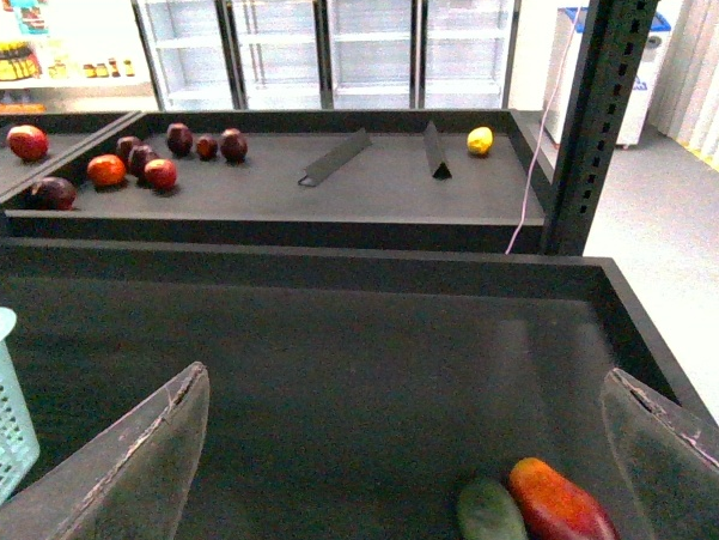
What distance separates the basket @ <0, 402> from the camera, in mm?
475 millimetres.

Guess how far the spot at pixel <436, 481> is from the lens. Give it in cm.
51.4 centimetres.

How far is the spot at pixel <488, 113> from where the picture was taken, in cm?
144.9 centimetres.

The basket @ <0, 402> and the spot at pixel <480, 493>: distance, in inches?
19.2 inches.

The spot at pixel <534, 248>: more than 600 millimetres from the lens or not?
Yep.

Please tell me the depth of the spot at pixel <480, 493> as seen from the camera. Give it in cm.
46.4 centimetres.

